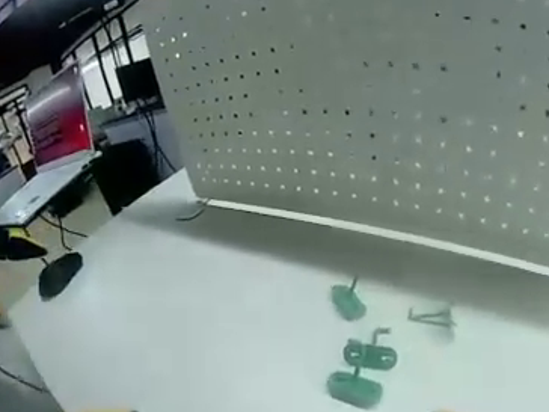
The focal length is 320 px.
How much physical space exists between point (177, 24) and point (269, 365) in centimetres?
43.3

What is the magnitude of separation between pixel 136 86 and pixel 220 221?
264.7cm

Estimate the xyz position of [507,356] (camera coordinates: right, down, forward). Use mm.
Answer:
(205, 120, 199)

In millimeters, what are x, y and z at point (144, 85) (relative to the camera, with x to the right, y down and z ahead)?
(-1166, -1146, 2605)

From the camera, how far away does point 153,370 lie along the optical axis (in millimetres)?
266

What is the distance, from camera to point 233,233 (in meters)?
0.452

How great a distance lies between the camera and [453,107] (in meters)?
0.260

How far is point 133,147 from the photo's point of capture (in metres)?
2.512

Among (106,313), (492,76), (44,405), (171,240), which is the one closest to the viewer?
(492,76)

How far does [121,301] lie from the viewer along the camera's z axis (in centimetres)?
37.1

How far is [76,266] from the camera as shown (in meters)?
0.462

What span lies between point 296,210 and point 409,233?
0.518 ft

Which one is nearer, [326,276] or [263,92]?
[326,276]

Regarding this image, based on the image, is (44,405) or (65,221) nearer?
(44,405)

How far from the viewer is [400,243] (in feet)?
1.184

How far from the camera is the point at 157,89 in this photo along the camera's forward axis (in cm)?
267.4

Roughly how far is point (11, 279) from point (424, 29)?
3.092m
